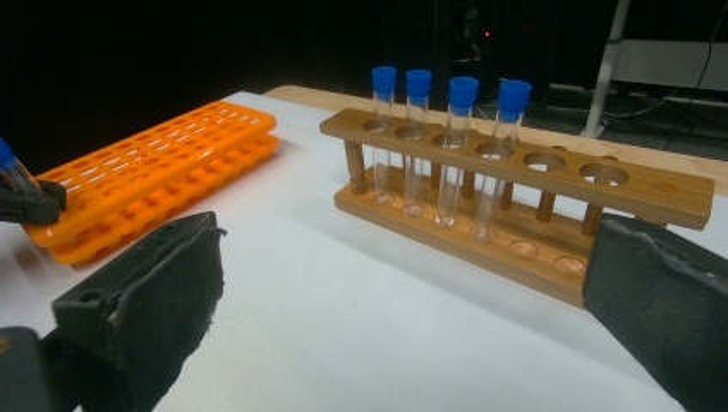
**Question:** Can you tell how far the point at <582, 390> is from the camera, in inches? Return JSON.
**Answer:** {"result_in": 7.5}

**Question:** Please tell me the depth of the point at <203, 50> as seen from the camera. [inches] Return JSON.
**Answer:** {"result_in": 48.2}

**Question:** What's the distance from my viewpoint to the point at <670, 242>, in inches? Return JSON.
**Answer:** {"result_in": 2.7}

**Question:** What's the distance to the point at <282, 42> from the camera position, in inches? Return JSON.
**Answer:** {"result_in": 60.2}

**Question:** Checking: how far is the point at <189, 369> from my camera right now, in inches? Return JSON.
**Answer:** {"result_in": 9.1}

